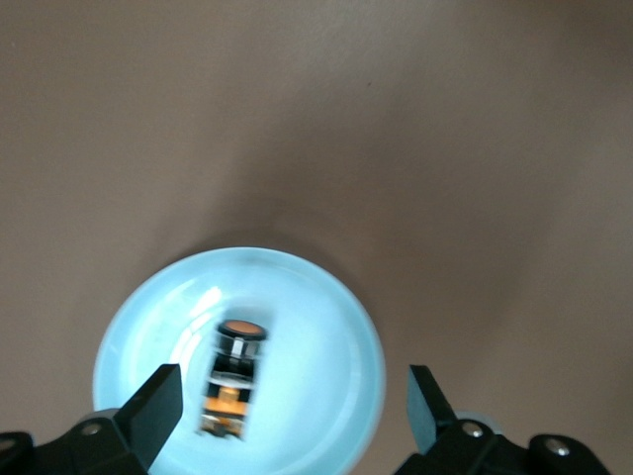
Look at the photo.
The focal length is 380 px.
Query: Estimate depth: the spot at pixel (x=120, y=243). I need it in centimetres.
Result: 25.1 centimetres
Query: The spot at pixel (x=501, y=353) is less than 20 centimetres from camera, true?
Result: Nope
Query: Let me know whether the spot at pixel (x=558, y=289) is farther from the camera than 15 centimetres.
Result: Yep
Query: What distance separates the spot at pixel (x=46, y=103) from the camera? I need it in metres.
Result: 0.239 metres
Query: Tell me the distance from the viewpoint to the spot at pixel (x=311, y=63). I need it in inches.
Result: 10.2 inches
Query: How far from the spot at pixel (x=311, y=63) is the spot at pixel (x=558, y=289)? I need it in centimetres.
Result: 25.0 centimetres
